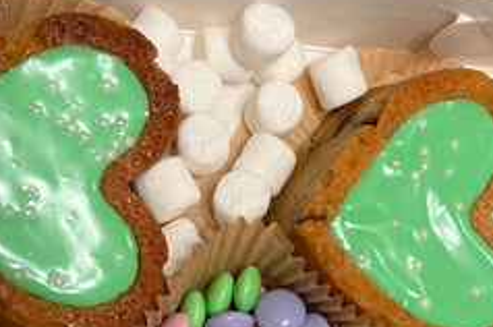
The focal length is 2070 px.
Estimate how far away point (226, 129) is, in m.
0.54
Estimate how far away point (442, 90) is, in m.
0.53
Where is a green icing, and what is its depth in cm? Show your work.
Location: (40, 172)
Opposite edges: (34, 56), (48, 301)
Size in the image = sqrt((48 - 34)^2 + (301 - 56)^2) = 245 px
Physical size: about 5.9 cm
Distance from the camera = focal length * physical size / size in the image = 2070 * 5.9 / 245 = 49.8 cm
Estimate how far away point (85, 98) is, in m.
0.50
